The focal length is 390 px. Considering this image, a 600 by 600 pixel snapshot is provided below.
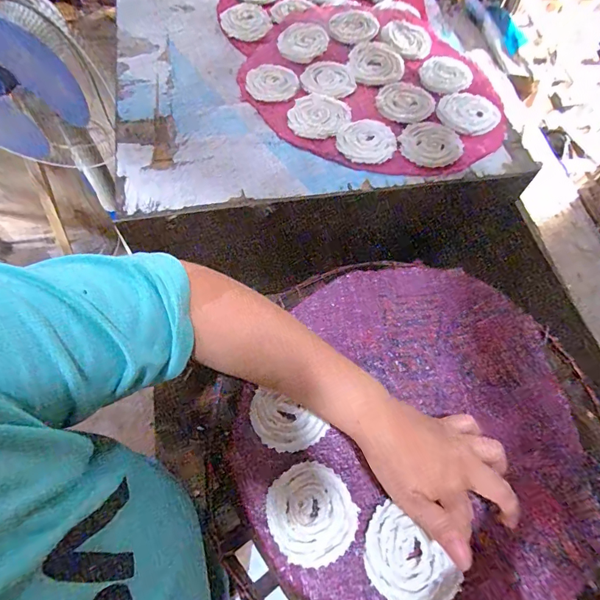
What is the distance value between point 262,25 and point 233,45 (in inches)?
2.37

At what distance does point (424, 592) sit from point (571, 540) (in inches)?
5.49

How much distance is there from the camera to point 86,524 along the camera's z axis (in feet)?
0.725

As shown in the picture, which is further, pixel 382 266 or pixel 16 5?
pixel 16 5

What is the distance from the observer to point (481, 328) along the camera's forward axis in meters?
0.432

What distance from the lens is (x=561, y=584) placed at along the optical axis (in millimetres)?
325

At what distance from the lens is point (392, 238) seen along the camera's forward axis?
0.468 metres

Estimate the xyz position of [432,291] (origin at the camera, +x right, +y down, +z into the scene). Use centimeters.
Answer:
(15.2, -1.0, 45.1)

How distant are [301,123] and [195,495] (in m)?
0.445

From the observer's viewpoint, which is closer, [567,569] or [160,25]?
[567,569]

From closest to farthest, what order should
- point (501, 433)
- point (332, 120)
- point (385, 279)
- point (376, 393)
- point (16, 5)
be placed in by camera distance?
1. point (376, 393)
2. point (501, 433)
3. point (385, 279)
4. point (332, 120)
5. point (16, 5)

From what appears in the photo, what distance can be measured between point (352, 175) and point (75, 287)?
347 millimetres

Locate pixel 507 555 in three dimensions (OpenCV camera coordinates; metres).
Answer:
(0.177, 0.217, 0.338)

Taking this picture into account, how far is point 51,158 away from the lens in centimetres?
91.1

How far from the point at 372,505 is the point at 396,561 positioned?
0.044 meters

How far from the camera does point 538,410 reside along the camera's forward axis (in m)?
0.396

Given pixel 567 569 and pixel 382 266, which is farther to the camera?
pixel 382 266

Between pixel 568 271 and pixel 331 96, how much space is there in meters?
0.446

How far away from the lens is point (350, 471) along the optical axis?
0.365m

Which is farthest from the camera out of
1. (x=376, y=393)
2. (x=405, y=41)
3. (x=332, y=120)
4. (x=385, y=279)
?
(x=405, y=41)

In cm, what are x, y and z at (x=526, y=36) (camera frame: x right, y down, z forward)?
(47.9, -55.7, 82.1)

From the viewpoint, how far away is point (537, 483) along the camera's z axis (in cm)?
36.7

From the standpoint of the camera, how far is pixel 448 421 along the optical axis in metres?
0.343
